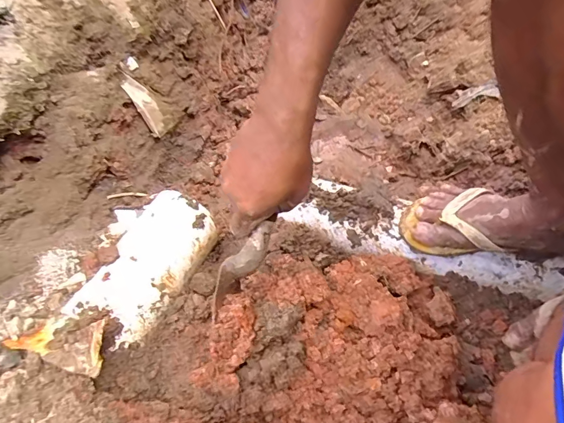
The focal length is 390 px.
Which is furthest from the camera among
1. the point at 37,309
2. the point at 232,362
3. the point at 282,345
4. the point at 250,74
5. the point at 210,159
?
the point at 250,74

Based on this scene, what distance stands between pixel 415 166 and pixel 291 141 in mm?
487

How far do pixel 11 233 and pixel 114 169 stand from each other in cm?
18.0

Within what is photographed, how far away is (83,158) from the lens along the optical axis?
543 mm

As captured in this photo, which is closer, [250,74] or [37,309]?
[37,309]

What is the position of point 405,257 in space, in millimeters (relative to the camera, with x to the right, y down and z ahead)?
(183, 68, 585)

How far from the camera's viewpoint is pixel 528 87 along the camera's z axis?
34.4cm

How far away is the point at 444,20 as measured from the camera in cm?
88.1

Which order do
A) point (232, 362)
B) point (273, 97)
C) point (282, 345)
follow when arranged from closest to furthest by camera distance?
point (273, 97)
point (232, 362)
point (282, 345)

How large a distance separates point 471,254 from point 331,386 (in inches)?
11.06

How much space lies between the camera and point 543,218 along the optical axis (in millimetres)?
487

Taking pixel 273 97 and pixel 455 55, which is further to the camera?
pixel 455 55

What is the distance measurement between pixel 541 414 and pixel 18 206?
54.3 cm

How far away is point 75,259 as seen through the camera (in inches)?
19.71

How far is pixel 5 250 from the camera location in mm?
463

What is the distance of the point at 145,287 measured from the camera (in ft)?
1.59

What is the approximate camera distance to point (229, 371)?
37.1 cm

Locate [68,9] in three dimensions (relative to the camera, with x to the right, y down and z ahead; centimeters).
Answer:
(-28.2, -26.6, 51.9)

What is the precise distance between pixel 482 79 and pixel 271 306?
2.006 feet

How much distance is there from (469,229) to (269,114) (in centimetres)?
34.2

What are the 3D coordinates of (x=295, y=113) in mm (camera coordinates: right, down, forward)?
(11, -81, 328)

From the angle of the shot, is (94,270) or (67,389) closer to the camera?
(67,389)

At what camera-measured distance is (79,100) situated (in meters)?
0.54
